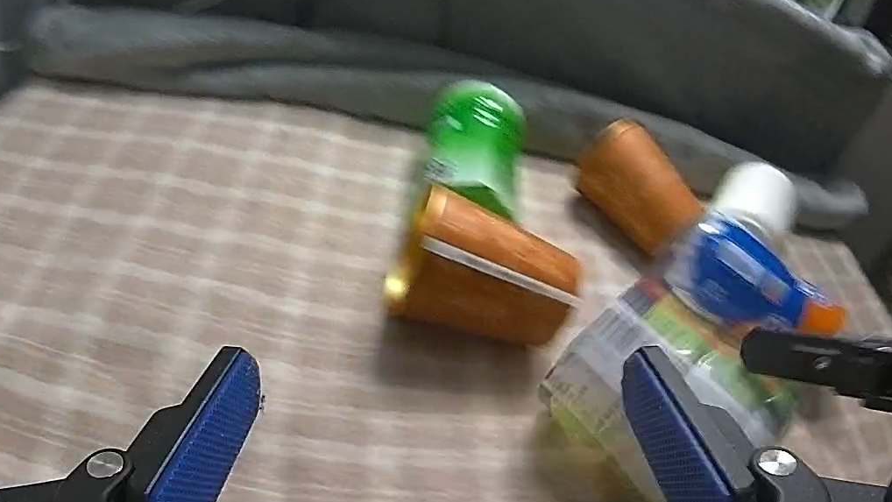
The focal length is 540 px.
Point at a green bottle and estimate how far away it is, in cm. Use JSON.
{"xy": [478, 125], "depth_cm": 32.4}
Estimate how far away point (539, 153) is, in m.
0.433
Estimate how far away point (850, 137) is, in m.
0.483
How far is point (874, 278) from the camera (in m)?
0.649
